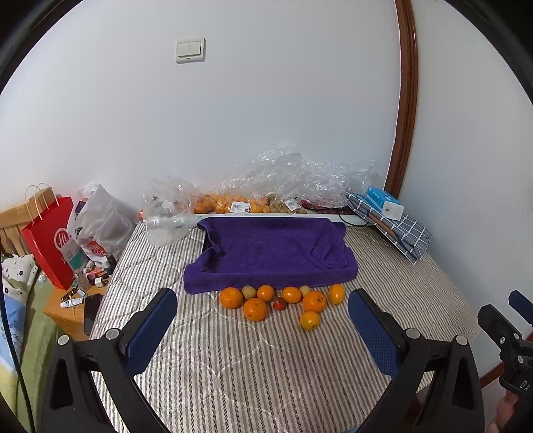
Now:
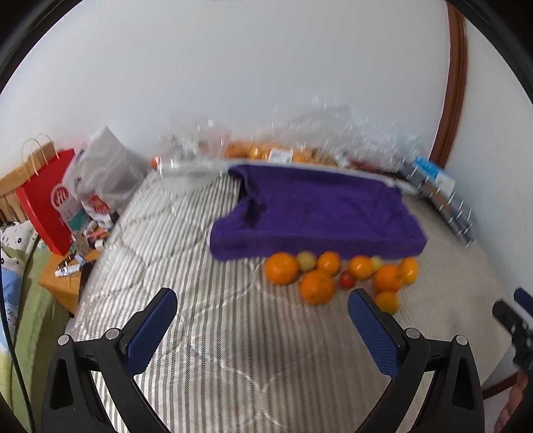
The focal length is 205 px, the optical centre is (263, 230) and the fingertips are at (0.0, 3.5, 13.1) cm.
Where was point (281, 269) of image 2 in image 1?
[229, 298]
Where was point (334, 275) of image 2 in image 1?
[270, 301]
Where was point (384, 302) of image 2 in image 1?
[306, 319]
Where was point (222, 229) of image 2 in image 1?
[190, 272]
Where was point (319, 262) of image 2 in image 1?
[257, 293]
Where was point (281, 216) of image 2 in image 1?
[236, 259]
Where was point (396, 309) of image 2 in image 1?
[318, 324]
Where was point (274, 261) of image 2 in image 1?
[225, 293]
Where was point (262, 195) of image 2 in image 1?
[222, 242]
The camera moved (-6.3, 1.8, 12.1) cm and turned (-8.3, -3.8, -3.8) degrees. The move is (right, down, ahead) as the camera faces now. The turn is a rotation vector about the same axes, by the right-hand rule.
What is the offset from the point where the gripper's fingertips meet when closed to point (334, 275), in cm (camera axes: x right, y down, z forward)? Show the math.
Same point in image 1: (270, 301)
Lens distortion: too large to triangulate
Depth by eye: about 25.3 cm
Right of the camera: about 9.4 cm
Down from the camera: about 5.9 cm
Offset = (right, down, depth) - fingertips = (9.4, 5.9, 25.3) - (0.0, 3.5, 13.1) = (9.4, 2.4, 12.2) cm
Would the fingertips close on that exact spot? no
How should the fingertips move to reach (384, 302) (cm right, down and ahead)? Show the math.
Same point in image 1: (306, 319)
Lens distortion: too large to triangulate
Depth by eye: about 20.6 cm
Right of the camera: about 14.7 cm
Down from the camera: about 8.8 cm
Offset = (right, down, depth) - fingertips = (14.7, 8.8, 20.6) - (0.0, 3.5, 13.1) = (14.7, 5.3, 7.5) cm
Would the fingertips close on that exact spot? no
